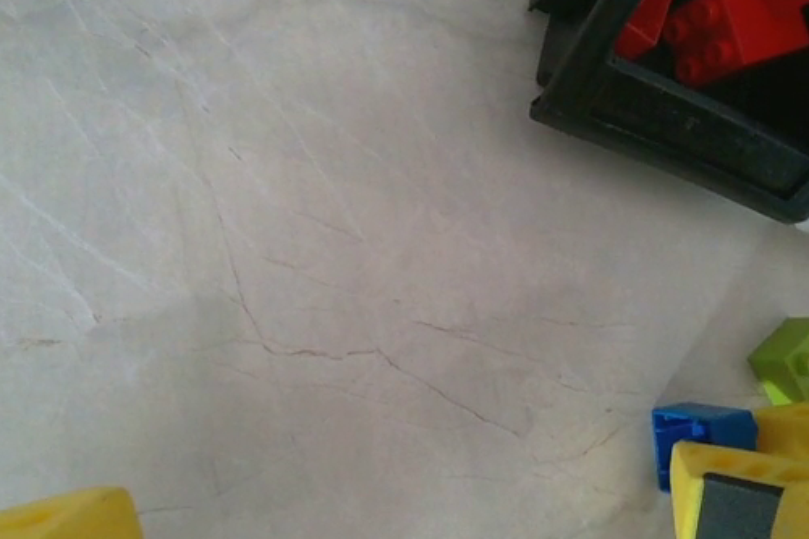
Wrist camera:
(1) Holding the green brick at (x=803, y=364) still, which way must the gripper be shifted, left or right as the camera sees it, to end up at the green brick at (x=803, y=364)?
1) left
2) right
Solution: 2
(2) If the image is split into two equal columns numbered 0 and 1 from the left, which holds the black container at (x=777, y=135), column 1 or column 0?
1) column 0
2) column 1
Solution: 2
